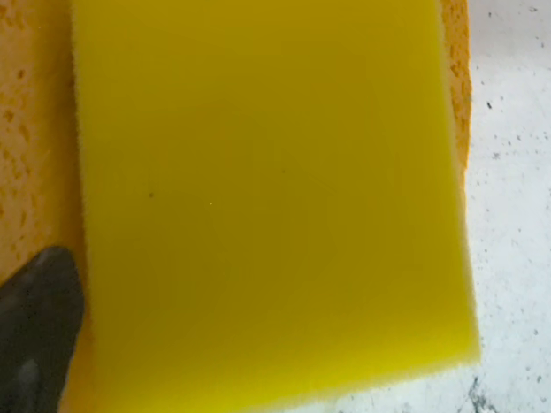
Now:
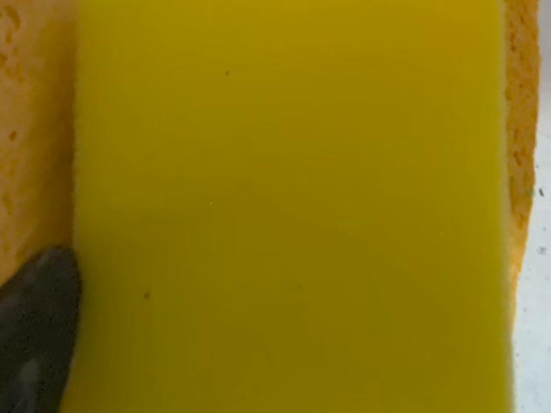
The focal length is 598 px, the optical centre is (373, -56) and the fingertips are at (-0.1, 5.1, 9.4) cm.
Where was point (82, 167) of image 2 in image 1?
[82, 91]
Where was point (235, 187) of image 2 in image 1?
[218, 95]
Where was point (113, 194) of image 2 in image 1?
[113, 112]
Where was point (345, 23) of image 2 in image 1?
out of view
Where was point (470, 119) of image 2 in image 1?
[404, 17]
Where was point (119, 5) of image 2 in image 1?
out of view
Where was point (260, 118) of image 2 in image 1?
[231, 36]
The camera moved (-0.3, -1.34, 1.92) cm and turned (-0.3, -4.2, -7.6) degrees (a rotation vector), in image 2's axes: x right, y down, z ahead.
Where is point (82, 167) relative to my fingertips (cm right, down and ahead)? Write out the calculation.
Match in image 1: (82, 91)
Lens distortion: small
With the camera's turn undone = (82, 91) rotated by (0.3, 4.2, 7.6) degrees = (119, 47)
Disparity in y = 47 - 167 = -120 px
Pixels from centre = 47 - (-56) = 103 px
Depth = (focal length × move down - pixels from centre × move ahead) / disparity = (598 × (-1.34) - 103 × 1.92) / (-120) = (-801.32 - 197.76) / (-120) = -999.08 / (-120) = 8.3 cm
Right of the camera ≈ -4.0 cm
Down from the camera ≈ 2.9 cm
Offset = (right, down, depth) - fingertips = (-4.0, 2.9, 8.3) - (-0.1, 5.1, 9.4) = (-3.9, -2.2, -1.1) cm
Between the fingers? no
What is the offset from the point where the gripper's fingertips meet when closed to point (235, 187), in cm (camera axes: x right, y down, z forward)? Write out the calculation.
Match in image 1: (218, 95)
Lens distortion: small
With the camera's turn undone = (218, 95) rotated by (0.3, 4.2, 7.6) degrees = (246, 71)
Disparity in y = 71 - 187 = -116 px
Pixels from centre = 71 - (-56) = 127 px
Depth = (focal length × move down - pixels from centre × move ahead) / disparity = (598 × (-1.34) - 127 × 1.92) / (-116) = (-801.32 - 243.84) / (-116) = -1045.16 / (-116) = 9.0 cm
Right of the camera ≈ -2.1 cm
Down from the camera ≈ 3.4 cm
Offset = (right, down, depth) - fingertips = (-2.1, 3.4, 9.0) - (-0.1, 5.1, 9.4) = (-2.0, -1.7, -0.4) cm
Between the fingers? maybe
